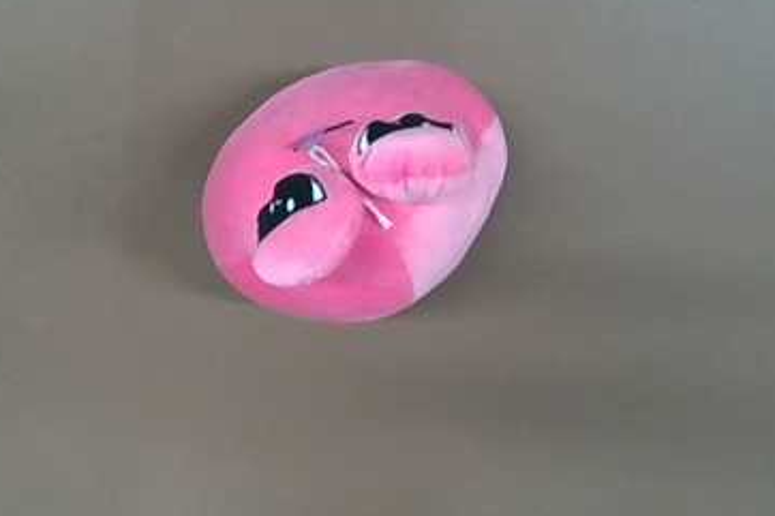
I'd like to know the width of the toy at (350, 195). 17.9 cm
